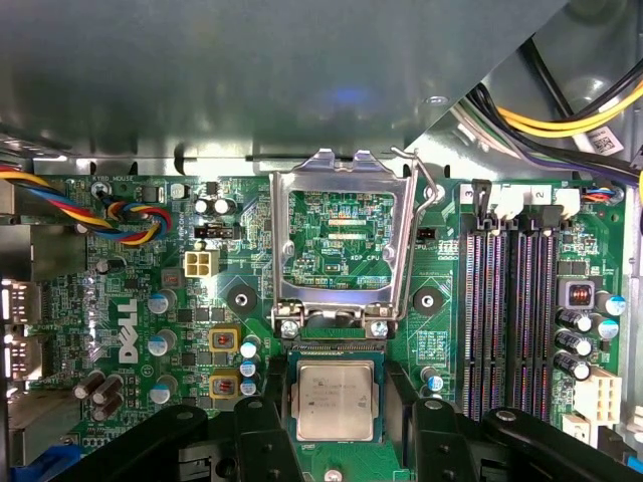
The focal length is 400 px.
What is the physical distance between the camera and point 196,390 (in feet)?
0.534

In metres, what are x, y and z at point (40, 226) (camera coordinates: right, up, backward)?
(-0.094, 0.008, -0.133)

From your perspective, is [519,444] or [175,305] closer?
[519,444]

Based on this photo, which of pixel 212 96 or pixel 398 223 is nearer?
pixel 212 96

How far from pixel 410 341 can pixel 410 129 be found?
0.285 feet

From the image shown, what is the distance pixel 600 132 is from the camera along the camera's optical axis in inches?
6.57

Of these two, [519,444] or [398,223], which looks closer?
[519,444]

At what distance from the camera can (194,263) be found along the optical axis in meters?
0.151

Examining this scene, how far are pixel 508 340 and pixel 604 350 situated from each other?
4.0cm

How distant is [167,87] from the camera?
8.4 cm

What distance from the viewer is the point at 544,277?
0.156 m

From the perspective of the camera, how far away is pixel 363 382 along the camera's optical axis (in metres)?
0.154

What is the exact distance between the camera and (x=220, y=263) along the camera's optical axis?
0.525 feet

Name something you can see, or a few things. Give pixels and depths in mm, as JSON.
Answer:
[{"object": "green motherboard", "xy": [442, 342], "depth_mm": 163}, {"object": "hinged metal load plate", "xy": [282, 241], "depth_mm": 139}, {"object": "square socket", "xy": [337, 347], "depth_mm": 157}]

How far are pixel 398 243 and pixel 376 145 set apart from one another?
0.036 m

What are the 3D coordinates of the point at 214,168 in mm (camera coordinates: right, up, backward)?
(-44, 33, -165)

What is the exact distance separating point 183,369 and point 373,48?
0.468 ft

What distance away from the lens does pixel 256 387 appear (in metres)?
0.159
